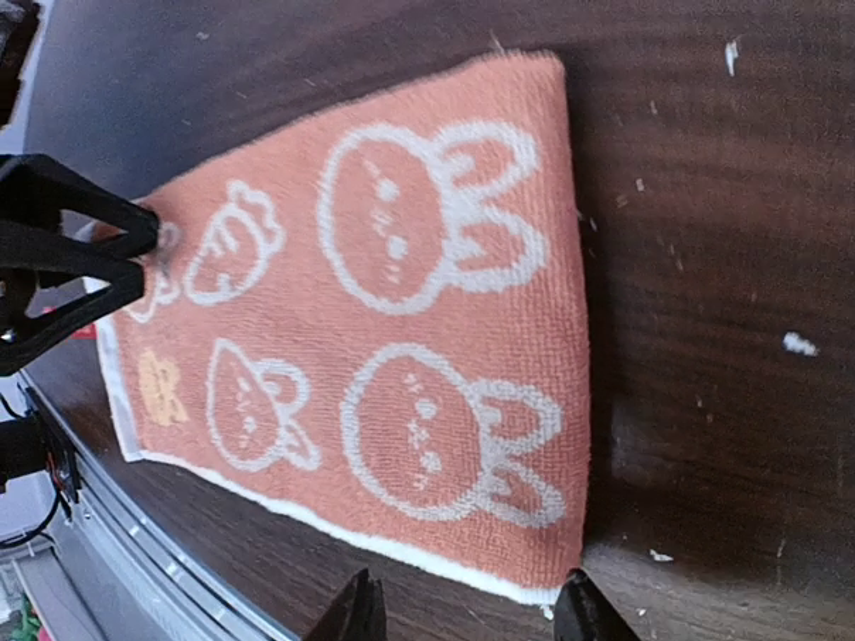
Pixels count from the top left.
Along the gripper's own axes, the cloth at (354, 343) is offset from the fingertips by 1.2 inches left, 1.2 inches up and 2.3 inches forward.
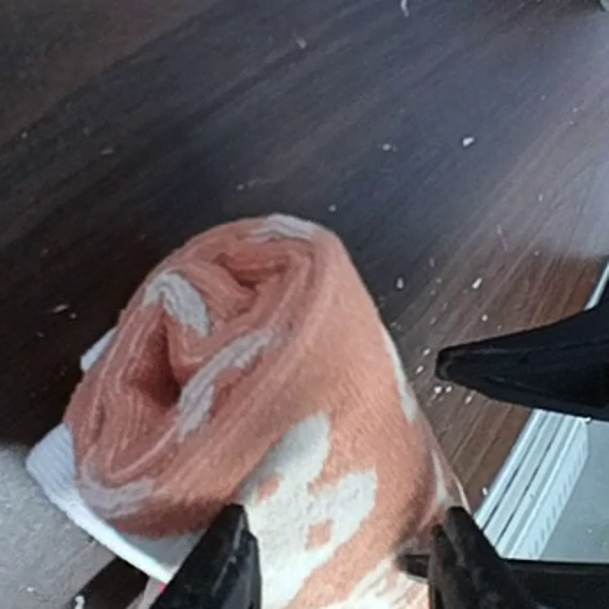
Along the gripper's own axes, the cloth at (248, 385) is offset from the fingertips by 0.7 inches left, 0.8 inches up and 0.7 inches forward.
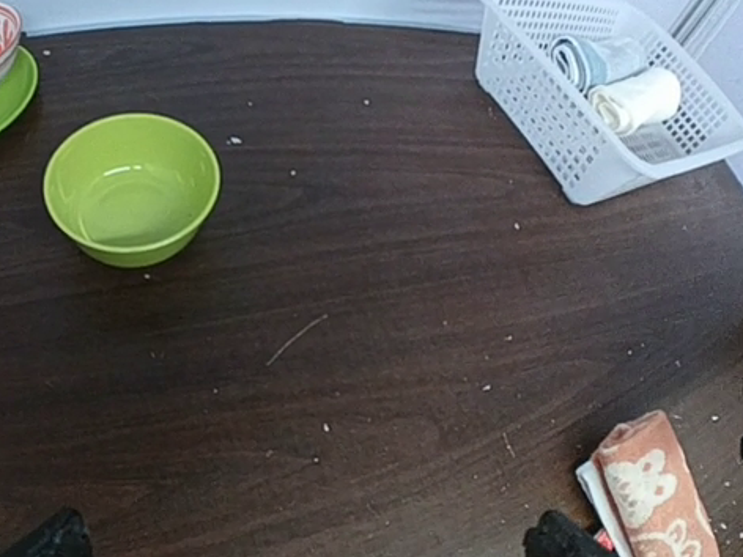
Along the gripper's own axes, the white basket at (597, 164) is offset from the fingertips by 9.9 inches right, 0.2 inches up and 13.9 inches forward.
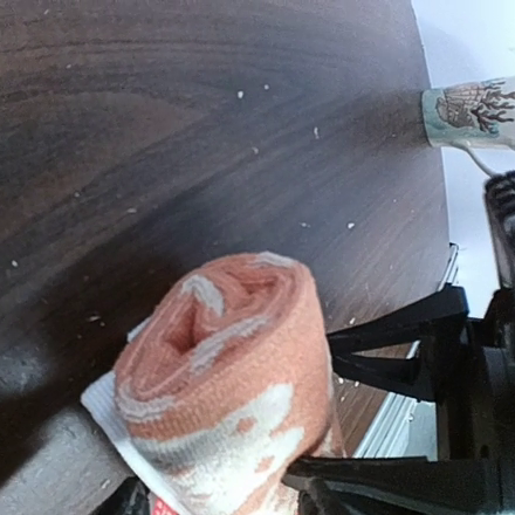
Along the gripper's own axes, the cloth at (219, 386) is offset from the fingertips by 0.1 inches left, 1.1 inches up and 0.5 inches forward.
